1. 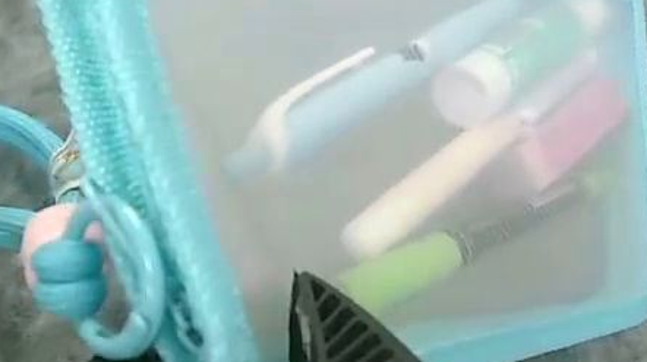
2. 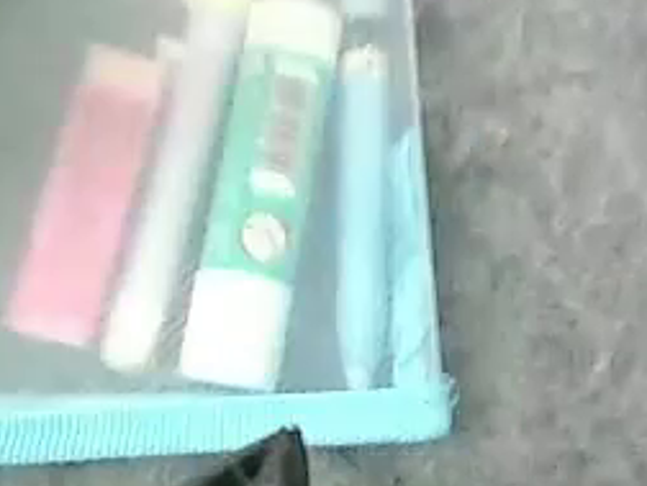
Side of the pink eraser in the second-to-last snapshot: right.
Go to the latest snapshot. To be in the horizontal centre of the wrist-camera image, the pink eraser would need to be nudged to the right.
